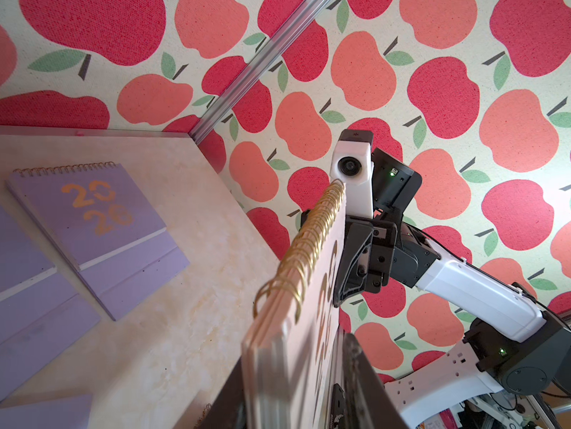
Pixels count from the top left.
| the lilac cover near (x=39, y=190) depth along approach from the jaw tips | 23 cm |
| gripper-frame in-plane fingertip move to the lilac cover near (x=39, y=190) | Left 34 cm; down 3 cm |
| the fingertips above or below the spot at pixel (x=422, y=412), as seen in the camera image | Above |
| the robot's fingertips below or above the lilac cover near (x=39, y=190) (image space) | Below |
